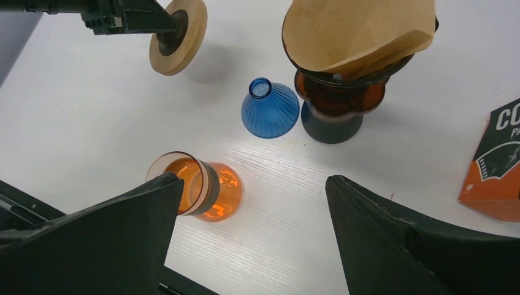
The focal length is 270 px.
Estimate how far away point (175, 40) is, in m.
0.361
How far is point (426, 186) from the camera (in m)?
0.354
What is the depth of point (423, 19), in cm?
17.0
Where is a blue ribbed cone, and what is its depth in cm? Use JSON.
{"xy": [270, 104], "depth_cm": 36.9}
